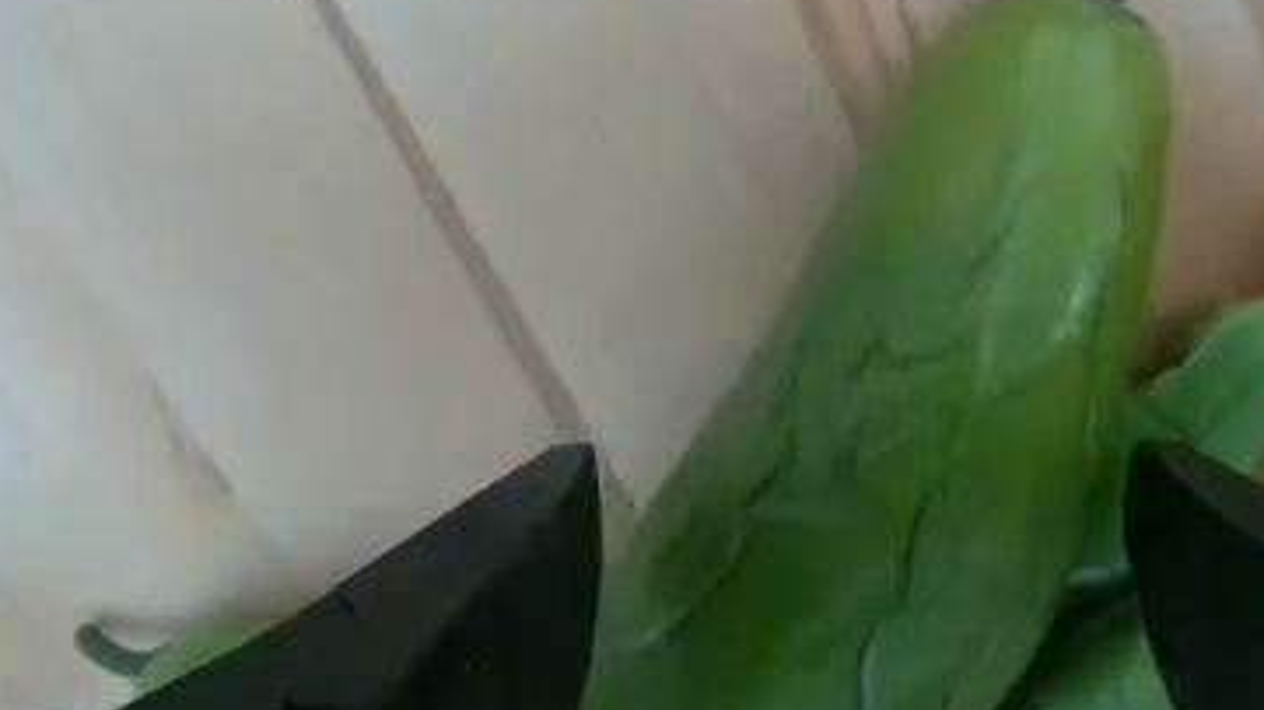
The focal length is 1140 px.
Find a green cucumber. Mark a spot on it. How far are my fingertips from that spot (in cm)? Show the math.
Where the fingertips would meet: at (876, 497), depth ≈ 10.9 cm
Green cucumber: at (835, 589), depth ≈ 10.2 cm
Ahead = object depth − fingertip depth = 10.2 − 10.9 = -0.7 cm
Right of the fingertips ≈ -0.4 cm
Down from the fingertips ≈ 0.7 cm
Straight-line distance = √(ahead² + right² + down²) = √((-0.7)² + (-0.4)² + 0.7²) = 1.1 cm
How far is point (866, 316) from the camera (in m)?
0.104
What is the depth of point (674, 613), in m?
0.107
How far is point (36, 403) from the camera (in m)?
0.137
